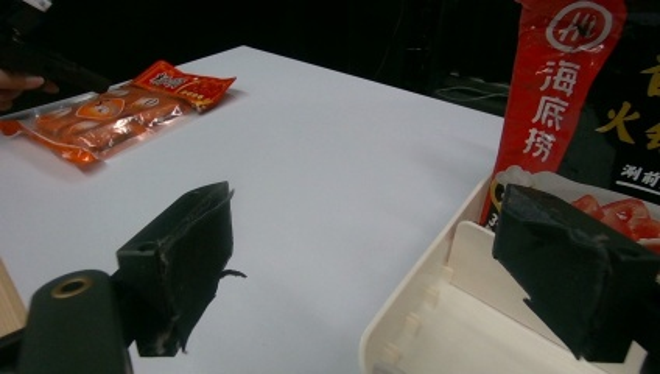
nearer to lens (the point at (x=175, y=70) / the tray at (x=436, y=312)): the tray at (x=436, y=312)
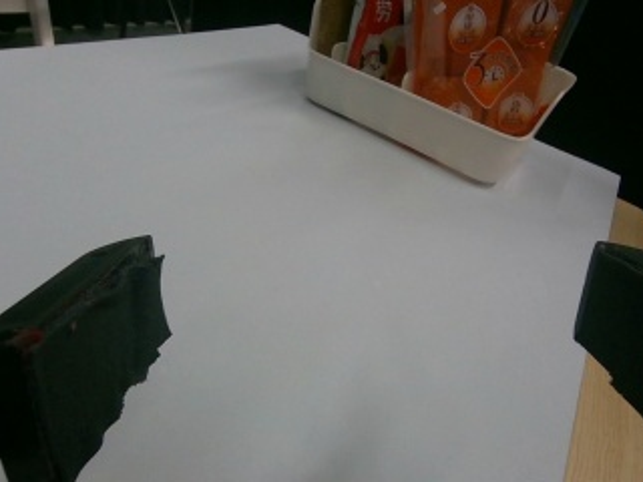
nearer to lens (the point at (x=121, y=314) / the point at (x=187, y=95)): the point at (x=121, y=314)
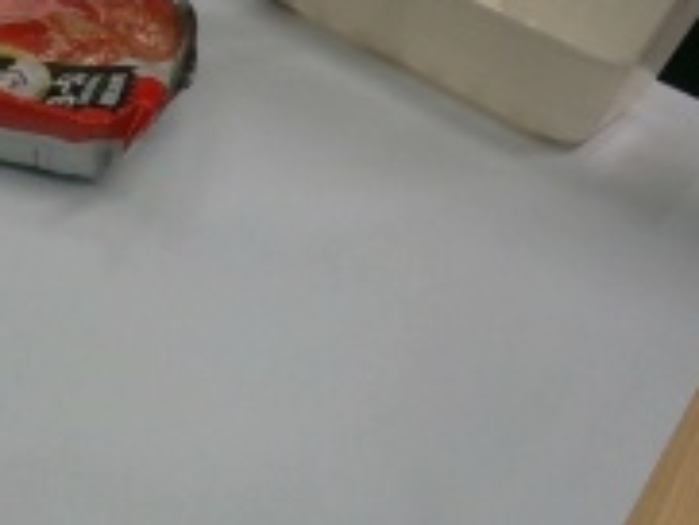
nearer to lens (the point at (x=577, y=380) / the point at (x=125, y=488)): the point at (x=125, y=488)
